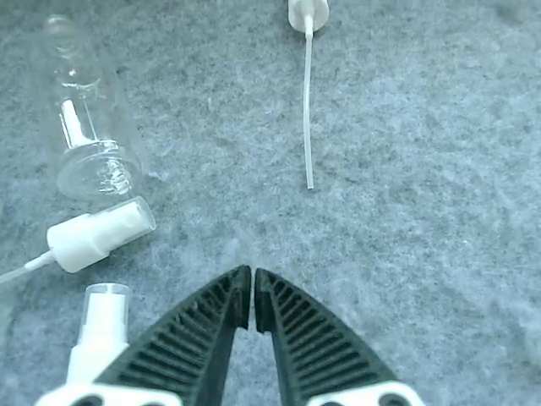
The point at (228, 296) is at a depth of 112 millimeters.
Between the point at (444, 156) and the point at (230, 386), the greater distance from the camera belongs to the point at (444, 156).
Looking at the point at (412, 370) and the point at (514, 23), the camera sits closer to the point at (412, 370).
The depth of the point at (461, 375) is 143 millimeters.
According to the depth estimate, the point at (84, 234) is 164 millimeters from the camera.
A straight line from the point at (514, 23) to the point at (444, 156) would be 98 millimeters long.
